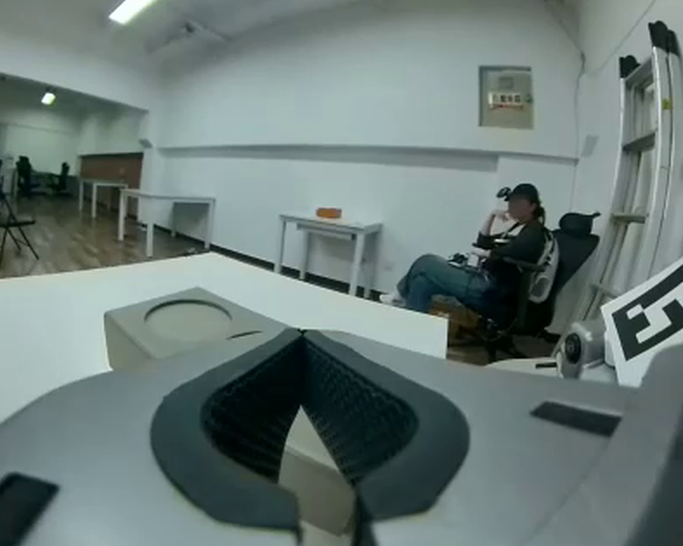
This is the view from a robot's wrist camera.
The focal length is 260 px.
So how far away from us is the spot at x=255, y=231 in this picture? Tell me briefly.
Looking through the camera, the spot at x=255, y=231 is about 3.02 m away.
So how far away from us is the spot at x=136, y=30 in this picture? Tell me briefly.
Looking through the camera, the spot at x=136, y=30 is about 2.02 m away.
So how far away from us is the spot at x=458, y=212 in this picture? Tell me briefly.
Looking through the camera, the spot at x=458, y=212 is about 2.21 m away.
So how far away from us is the spot at x=460, y=136 in this picture? Tell me briefly.
Looking through the camera, the spot at x=460, y=136 is about 1.95 m away.
